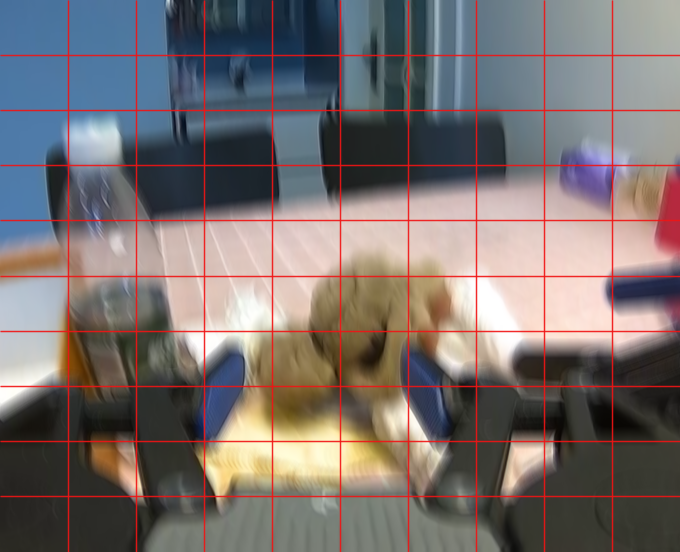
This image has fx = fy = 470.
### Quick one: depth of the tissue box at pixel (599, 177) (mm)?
817

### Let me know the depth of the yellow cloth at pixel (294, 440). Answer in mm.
329

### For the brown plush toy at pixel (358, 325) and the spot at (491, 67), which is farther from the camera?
spot at (491, 67)

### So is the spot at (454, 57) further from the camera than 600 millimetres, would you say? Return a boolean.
True

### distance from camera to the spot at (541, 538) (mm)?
52

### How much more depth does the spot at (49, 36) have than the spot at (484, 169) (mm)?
504

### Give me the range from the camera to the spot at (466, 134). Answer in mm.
967

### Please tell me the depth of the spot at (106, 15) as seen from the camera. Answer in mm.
1535

